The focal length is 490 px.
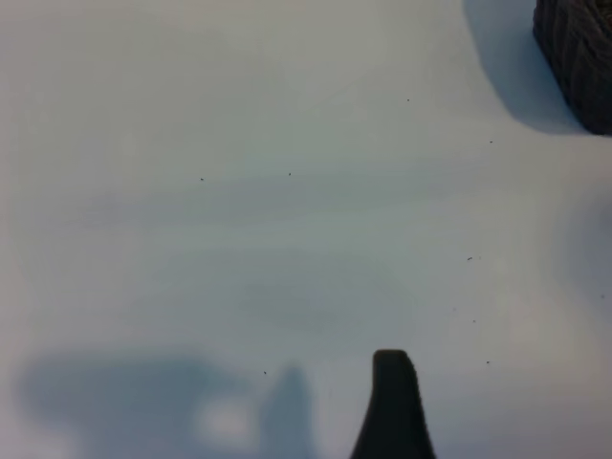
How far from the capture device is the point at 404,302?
324 mm

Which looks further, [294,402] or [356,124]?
[356,124]

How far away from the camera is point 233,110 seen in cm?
39.5

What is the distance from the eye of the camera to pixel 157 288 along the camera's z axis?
326 millimetres

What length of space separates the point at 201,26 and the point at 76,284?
0.246m

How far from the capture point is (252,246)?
1.117ft

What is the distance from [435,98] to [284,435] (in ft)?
0.912

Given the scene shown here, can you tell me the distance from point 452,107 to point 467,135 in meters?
0.029

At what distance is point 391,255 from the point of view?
0.339 m

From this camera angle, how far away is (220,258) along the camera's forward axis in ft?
1.102

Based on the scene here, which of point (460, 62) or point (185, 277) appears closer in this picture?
point (185, 277)

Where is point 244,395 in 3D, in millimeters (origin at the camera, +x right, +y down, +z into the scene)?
(-40, 106, 296)

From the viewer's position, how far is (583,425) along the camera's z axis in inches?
11.54

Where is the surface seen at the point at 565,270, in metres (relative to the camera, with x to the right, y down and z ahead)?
(0.172, 0.036, 0.338)

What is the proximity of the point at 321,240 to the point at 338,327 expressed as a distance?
0.062 meters

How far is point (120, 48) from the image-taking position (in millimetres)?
424

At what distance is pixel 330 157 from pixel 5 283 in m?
0.237

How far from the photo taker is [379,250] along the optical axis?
34.0cm

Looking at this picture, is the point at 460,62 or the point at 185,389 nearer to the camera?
the point at 185,389

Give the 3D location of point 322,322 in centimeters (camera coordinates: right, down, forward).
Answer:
(0.7, 6.8, 31.7)

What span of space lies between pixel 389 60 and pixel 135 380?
31.5 cm
